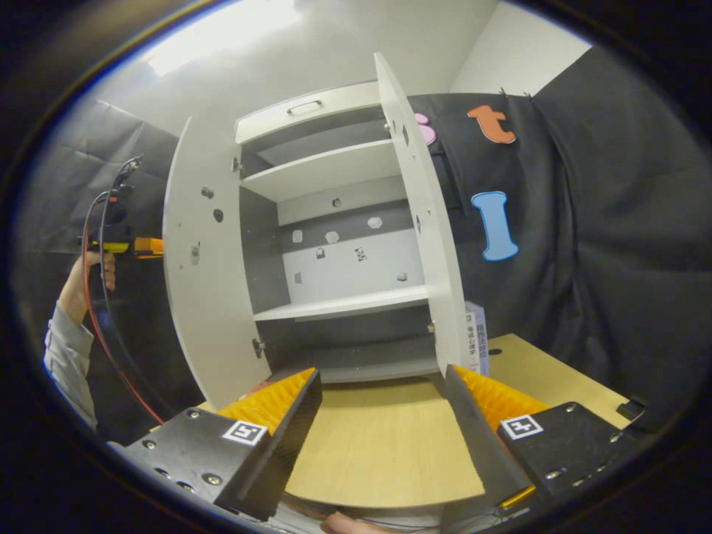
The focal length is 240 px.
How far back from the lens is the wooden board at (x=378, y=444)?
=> Approximately 385 millimetres.
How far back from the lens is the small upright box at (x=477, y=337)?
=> Approximately 535 millimetres.
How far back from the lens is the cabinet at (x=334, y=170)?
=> Approximately 682 millimetres.
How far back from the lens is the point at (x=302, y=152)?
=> Approximately 768 millimetres.
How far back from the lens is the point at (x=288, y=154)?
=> Approximately 764 millimetres.
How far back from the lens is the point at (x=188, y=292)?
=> Approximately 388 millimetres.
